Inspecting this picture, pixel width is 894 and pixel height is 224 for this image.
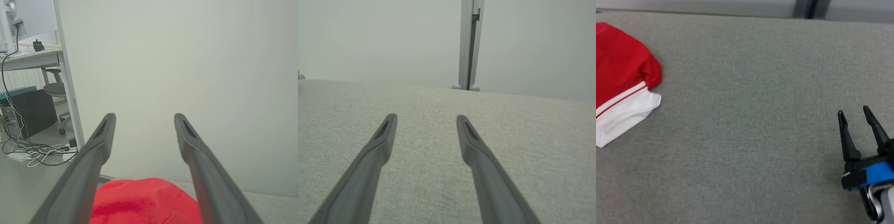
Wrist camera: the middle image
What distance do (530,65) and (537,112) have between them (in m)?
0.337

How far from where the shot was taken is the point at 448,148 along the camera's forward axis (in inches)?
7.19

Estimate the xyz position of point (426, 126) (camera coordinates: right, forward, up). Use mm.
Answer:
(-31, 218, -20)

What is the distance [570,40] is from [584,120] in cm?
34.4

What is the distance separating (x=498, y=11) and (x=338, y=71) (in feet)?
2.550

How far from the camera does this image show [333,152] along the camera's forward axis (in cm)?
17.2

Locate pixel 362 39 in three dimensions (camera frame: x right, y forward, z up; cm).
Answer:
(-36.0, 60.0, 31.1)

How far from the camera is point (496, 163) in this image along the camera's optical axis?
7.3 centimetres

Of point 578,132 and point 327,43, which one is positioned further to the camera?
point 327,43

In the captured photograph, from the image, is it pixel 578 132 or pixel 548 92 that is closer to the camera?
pixel 578 132

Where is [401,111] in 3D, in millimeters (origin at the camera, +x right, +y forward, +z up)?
(-78, 249, 1)

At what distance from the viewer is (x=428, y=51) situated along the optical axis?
57.2cm

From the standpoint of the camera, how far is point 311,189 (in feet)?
0.443

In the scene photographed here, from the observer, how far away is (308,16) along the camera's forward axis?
0.591m

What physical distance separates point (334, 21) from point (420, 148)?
2.437 ft

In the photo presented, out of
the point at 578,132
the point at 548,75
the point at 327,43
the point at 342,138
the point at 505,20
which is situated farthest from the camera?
the point at 327,43

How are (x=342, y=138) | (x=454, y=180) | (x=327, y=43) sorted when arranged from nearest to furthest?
(x=454, y=180)
(x=342, y=138)
(x=327, y=43)

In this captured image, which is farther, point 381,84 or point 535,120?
point 381,84

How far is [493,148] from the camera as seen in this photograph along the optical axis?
0.610ft

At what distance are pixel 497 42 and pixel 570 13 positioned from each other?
194mm

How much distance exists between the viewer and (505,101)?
0.288 m

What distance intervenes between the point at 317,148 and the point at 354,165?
17.1 centimetres

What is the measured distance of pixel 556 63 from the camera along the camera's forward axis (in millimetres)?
506
